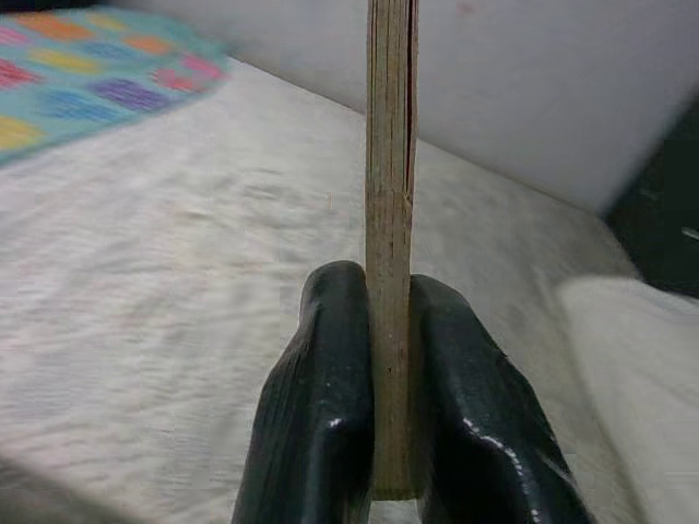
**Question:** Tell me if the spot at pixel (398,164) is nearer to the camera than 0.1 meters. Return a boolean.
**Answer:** True

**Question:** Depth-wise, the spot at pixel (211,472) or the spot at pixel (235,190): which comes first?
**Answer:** The spot at pixel (211,472).

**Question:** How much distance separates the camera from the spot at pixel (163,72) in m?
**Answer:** 1.124 meters.

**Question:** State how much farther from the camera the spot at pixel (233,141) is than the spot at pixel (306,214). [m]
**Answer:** 0.140 meters.

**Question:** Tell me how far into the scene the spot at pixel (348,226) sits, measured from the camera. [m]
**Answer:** 0.834 meters.

